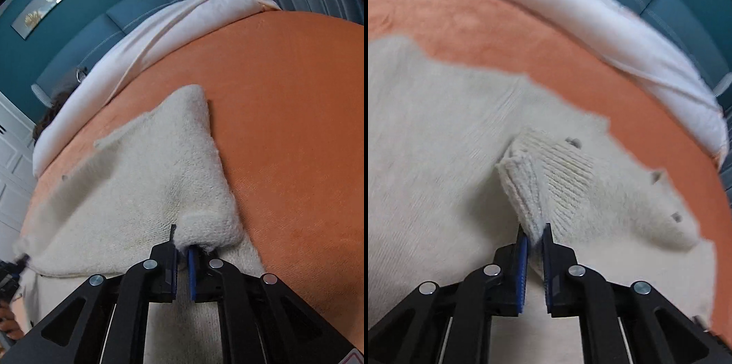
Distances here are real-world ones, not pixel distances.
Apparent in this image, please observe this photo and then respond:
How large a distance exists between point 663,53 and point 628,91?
1.095ft

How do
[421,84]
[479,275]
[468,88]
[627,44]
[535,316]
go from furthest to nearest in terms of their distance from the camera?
[627,44], [468,88], [421,84], [535,316], [479,275]

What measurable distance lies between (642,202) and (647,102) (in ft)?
1.758

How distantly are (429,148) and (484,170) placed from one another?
0.043 m

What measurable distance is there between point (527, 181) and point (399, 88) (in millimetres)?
130

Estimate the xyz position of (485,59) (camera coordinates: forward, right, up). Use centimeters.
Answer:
(21.1, -7.4, 14.5)

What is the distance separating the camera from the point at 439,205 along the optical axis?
0.403 feet

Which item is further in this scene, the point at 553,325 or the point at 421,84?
the point at 421,84

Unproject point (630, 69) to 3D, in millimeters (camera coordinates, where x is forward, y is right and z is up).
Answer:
(582, 270, 361)

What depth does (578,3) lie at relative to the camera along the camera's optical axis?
0.433 meters

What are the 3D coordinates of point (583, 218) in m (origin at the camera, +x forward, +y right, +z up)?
(0.161, 0.026, -0.028)

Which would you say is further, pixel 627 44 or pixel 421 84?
pixel 627 44

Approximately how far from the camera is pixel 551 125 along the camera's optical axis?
0.212 m

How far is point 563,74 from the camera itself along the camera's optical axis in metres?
0.308

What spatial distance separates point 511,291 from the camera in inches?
2.78

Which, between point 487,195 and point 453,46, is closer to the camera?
point 487,195

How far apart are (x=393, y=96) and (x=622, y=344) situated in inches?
7.67

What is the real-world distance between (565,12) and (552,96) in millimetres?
426

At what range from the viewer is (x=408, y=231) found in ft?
0.335

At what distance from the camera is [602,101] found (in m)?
0.343

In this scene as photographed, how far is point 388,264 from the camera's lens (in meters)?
0.084

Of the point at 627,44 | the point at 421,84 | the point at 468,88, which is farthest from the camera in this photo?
the point at 627,44

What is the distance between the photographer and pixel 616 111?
35.9 cm
